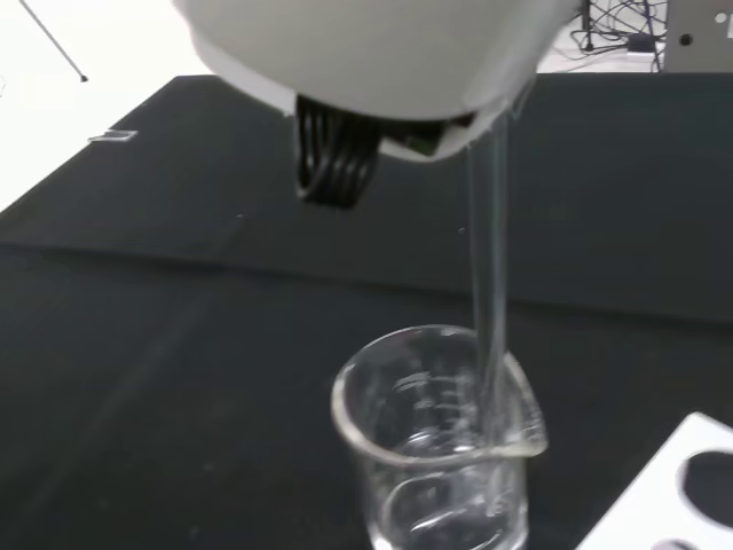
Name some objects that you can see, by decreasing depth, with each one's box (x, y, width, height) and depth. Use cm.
- white rack with holes: [577, 414, 156, 136]; 29.9 cm
- clear glass beaker: [332, 325, 214, 225]; 29.1 cm

